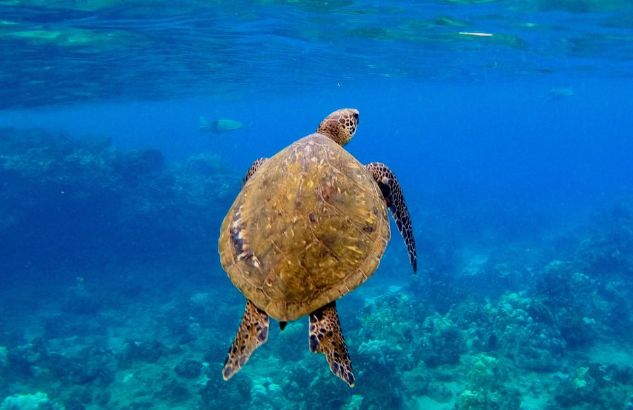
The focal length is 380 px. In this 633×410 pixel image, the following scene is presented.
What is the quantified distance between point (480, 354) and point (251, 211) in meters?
10.4

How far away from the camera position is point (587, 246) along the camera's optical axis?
20719mm

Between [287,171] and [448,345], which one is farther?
[448,345]

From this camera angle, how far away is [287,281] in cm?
328

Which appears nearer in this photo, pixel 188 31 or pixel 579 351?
pixel 579 351

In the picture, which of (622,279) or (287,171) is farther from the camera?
(622,279)

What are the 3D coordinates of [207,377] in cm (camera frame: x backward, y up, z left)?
(-1118, -508, 322)

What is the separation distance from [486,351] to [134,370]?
1133 cm

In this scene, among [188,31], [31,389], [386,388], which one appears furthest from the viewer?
[188,31]

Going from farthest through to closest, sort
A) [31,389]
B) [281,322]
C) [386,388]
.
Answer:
[31,389] → [386,388] → [281,322]

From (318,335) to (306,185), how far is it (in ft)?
4.49

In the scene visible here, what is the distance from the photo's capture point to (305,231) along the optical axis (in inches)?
131

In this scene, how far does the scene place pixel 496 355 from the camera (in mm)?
11445

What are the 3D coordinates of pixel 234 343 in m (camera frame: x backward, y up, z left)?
(-3.64, -1.33, 0.79)

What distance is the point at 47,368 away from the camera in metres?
12.4

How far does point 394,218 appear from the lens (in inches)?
200

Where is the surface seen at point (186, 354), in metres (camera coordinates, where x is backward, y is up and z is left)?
(-13.11, -5.19, 4.48)

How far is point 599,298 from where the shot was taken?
15.6 m

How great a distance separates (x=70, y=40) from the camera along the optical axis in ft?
53.6

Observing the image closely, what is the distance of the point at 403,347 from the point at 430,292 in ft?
17.6

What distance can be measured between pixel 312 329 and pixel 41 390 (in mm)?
12334

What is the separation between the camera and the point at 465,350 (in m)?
12.0

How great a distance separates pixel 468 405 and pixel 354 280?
722 cm
